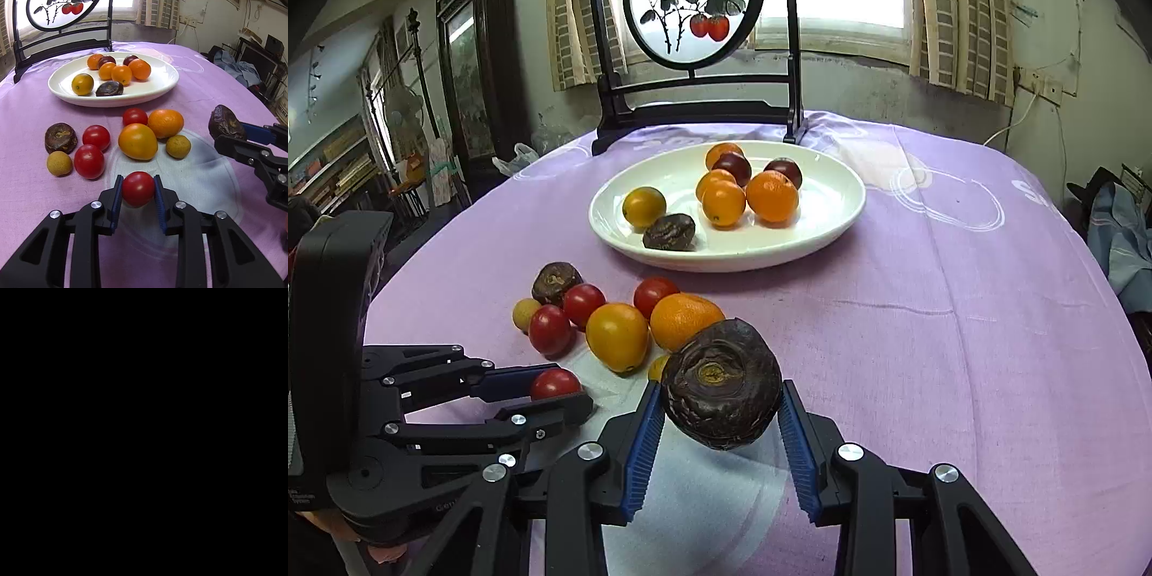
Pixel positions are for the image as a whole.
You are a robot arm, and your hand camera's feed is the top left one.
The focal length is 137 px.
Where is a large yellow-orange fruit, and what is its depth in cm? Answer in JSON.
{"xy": [138, 141], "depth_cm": 12.9}
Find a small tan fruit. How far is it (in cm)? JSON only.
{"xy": [178, 146], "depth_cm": 14.1}
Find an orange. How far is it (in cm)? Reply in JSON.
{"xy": [166, 123], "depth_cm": 14.6}
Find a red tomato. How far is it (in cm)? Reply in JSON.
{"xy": [138, 189], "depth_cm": 10.2}
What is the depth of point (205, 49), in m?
1.017
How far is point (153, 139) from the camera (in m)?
0.135
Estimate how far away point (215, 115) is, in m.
0.113
